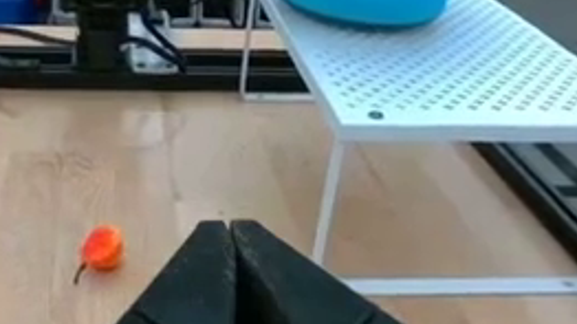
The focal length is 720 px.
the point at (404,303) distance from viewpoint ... 52 centimeters
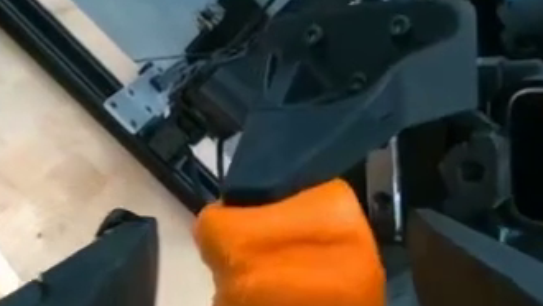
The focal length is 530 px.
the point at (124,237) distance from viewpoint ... 9 centimeters
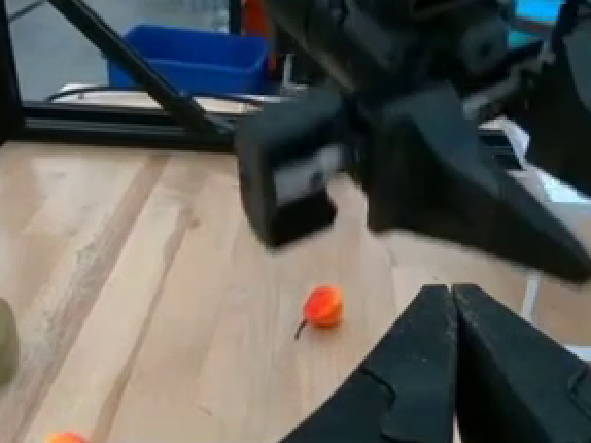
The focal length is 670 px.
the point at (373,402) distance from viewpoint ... 7 centimeters
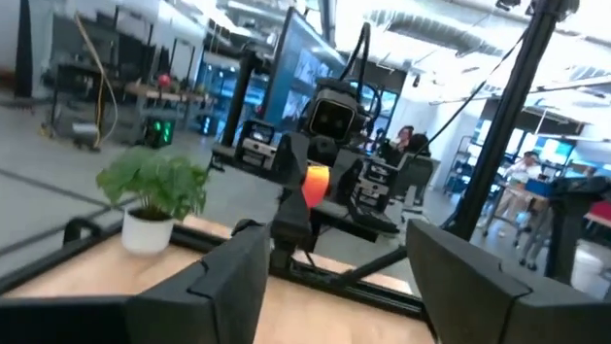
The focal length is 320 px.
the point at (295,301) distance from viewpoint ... 64 centimeters
